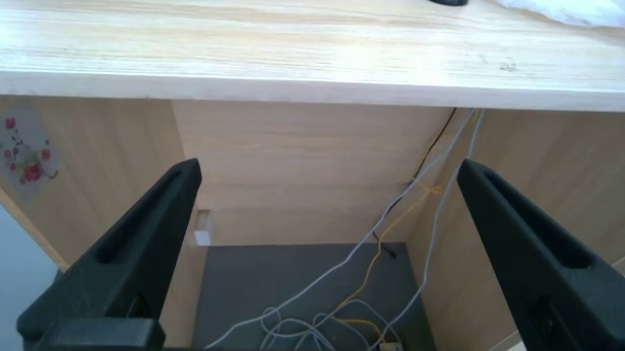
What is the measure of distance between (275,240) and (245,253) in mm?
113

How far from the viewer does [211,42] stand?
0.250 metres

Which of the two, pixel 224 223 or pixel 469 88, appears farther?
pixel 224 223

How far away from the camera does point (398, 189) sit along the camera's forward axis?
1043mm

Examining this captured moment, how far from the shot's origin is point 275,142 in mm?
866

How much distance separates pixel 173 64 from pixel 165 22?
0.055 meters

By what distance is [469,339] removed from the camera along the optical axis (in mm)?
892

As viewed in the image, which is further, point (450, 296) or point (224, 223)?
point (224, 223)

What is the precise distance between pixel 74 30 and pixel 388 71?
0.238 metres

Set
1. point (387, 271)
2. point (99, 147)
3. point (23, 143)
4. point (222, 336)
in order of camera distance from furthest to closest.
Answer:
1. point (387, 271)
2. point (222, 336)
3. point (99, 147)
4. point (23, 143)

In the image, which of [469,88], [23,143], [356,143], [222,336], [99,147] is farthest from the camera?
[222,336]

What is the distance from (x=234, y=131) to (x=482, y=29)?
2.095 ft

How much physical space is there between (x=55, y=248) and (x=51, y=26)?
25.0 cm

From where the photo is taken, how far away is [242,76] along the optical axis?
0.233 m

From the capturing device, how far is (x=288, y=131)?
0.845 m

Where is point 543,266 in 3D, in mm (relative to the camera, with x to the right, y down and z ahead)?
(60, 24, 87)

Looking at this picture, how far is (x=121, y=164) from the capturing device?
52.3cm

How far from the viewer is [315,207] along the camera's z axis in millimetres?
1070

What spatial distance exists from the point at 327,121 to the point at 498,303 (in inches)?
23.09

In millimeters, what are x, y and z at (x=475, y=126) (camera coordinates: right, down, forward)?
(399, -121, 834)

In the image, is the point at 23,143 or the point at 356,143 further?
the point at 356,143

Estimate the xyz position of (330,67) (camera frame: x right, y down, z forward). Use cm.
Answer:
(1.3, -7.7, 24.0)

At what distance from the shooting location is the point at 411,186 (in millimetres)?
1031
